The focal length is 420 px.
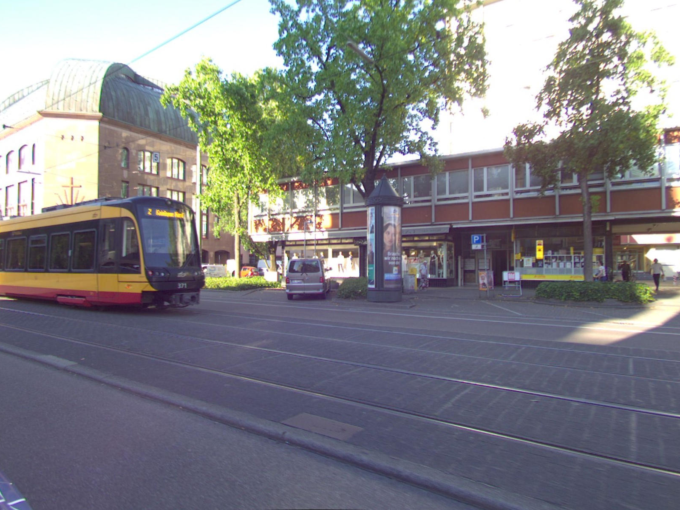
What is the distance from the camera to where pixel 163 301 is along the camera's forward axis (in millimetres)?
11198

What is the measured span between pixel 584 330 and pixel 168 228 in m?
12.0

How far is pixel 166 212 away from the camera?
453 inches

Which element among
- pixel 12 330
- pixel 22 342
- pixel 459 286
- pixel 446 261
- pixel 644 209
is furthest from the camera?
pixel 459 286

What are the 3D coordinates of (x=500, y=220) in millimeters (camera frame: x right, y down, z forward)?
(9121, -1912, 24728)

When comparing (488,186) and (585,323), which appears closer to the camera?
(585,323)

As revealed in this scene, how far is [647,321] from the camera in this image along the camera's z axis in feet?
43.7

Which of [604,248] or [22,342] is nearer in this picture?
[22,342]

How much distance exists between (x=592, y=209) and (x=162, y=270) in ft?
57.8

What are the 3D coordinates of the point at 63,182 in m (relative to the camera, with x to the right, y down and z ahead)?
(-27.29, -6.93, 40.41)

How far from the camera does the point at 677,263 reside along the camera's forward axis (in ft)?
157

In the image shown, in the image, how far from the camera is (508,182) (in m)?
24.6

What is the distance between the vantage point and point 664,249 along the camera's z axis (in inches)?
1911

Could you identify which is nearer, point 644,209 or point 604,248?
point 644,209

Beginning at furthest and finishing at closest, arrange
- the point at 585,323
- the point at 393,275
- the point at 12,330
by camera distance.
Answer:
the point at 393,275 > the point at 585,323 > the point at 12,330

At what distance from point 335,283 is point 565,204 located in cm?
1352

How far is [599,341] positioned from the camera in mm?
8946

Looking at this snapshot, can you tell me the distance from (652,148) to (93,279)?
21.8 metres

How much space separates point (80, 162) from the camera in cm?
4082

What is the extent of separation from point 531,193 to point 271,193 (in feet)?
56.1

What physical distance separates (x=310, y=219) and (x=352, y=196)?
3.79m

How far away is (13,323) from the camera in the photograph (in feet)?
33.4

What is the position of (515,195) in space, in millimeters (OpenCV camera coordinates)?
(9899, -3290, 24521)
